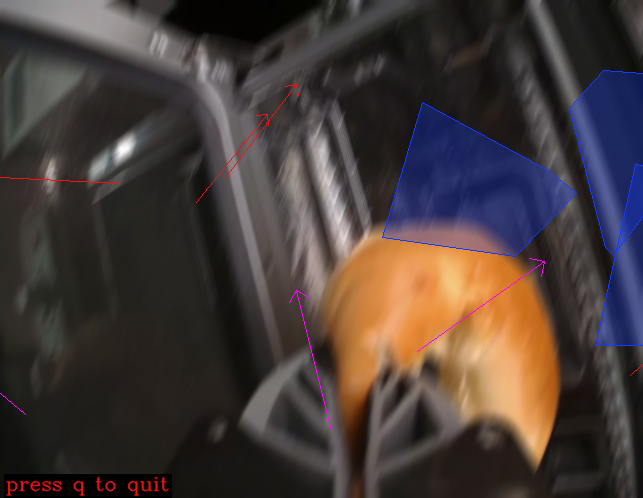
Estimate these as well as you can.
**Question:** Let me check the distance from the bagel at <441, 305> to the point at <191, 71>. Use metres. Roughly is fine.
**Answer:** 0.16 metres

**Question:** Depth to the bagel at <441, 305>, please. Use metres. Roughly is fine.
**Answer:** 0.11 metres

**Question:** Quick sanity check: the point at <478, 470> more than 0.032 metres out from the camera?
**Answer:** yes

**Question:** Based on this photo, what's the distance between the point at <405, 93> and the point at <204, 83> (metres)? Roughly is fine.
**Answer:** 0.13 metres

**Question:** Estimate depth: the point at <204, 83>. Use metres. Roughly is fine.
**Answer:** 0.19 metres

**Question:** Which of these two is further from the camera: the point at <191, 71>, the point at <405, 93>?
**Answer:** the point at <405, 93>

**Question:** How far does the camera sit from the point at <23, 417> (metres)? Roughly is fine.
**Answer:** 0.14 metres

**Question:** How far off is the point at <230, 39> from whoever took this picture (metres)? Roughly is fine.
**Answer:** 0.23 metres

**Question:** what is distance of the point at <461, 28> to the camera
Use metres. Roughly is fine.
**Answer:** 0.18 metres

